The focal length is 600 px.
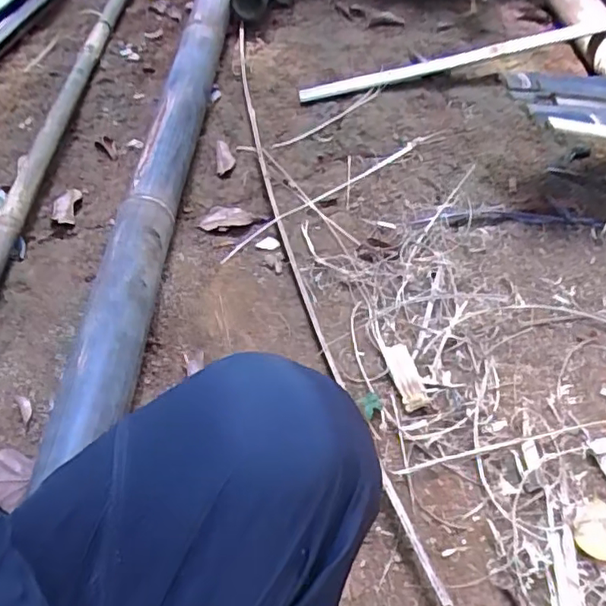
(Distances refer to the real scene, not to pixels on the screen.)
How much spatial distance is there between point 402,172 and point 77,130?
0.645 meters

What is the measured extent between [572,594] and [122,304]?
2.012 ft

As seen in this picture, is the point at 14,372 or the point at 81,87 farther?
the point at 81,87

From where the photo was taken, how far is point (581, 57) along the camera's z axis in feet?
4.017

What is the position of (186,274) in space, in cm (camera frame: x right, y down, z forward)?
(-17.8, -4.4, 91.9)

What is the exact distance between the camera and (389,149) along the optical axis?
106.5 cm

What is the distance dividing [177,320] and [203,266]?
3.90 inches

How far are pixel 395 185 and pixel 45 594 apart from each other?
828 millimetres

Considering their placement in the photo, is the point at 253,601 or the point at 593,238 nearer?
the point at 253,601

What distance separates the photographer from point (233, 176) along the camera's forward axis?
3.461ft

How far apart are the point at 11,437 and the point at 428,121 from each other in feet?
2.769

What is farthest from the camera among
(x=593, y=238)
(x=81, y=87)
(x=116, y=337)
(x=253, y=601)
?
(x=81, y=87)

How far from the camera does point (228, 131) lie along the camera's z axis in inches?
44.62

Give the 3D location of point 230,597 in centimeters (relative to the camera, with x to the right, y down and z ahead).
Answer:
(-3.4, 14.0, 28.7)

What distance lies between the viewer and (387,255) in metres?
0.889

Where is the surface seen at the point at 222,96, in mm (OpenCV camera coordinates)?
(-161, -410, 1198)

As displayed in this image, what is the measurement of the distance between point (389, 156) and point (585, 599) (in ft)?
2.379

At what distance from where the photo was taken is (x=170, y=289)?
0.907 metres

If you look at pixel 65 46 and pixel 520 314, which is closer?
pixel 520 314

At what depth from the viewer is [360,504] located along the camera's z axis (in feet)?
1.034

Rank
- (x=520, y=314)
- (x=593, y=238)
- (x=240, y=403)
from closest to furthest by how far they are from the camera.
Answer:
1. (x=240, y=403)
2. (x=520, y=314)
3. (x=593, y=238)

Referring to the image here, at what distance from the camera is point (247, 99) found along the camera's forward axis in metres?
1.205

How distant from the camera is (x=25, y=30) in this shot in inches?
57.01
